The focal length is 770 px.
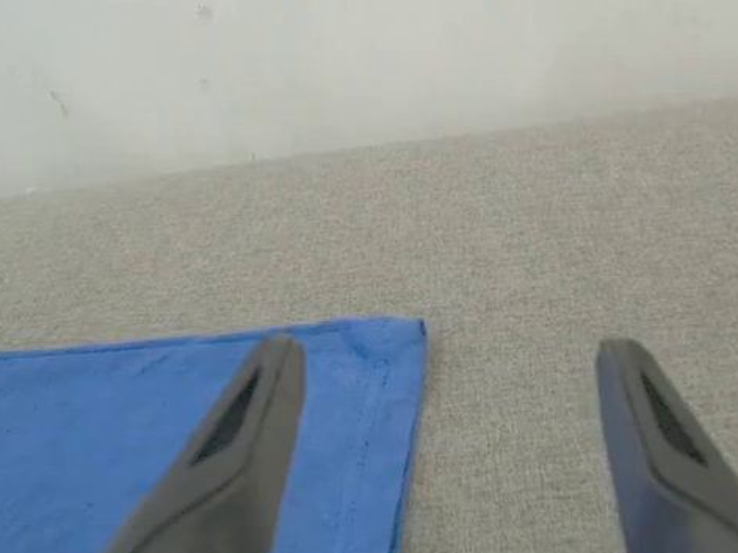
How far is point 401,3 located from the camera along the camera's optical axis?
0.511 m

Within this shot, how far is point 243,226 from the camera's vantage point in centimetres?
36.7

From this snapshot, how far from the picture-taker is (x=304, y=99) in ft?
1.848

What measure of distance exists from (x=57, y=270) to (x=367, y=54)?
266 millimetres

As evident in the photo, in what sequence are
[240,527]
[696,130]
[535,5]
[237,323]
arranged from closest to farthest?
[240,527]
[237,323]
[696,130]
[535,5]

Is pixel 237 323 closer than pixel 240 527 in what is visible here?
No

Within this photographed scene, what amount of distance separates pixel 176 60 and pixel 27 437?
34.5 cm

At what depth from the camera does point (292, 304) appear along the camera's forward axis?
30.6 centimetres

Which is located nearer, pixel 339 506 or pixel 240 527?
pixel 240 527

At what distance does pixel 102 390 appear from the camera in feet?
0.935

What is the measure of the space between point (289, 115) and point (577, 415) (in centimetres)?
39.5

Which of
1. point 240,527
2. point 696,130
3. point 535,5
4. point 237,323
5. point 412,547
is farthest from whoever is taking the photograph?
point 535,5

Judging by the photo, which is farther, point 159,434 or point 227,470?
point 159,434

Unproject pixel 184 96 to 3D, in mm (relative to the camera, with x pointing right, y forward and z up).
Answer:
(-132, 569, 130)

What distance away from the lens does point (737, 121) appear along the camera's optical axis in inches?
14.77

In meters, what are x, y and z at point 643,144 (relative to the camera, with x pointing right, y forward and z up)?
(0.135, 0.369, 0.065)

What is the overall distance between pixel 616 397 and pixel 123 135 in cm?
55.7

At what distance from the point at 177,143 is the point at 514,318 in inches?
15.45

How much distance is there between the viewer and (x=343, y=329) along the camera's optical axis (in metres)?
0.277

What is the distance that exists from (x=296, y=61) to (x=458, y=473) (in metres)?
0.388

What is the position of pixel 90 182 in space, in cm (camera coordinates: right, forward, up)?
(-21.6, 62.5, 7.3)

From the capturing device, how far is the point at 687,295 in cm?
26.8

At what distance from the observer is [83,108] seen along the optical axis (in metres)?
0.584
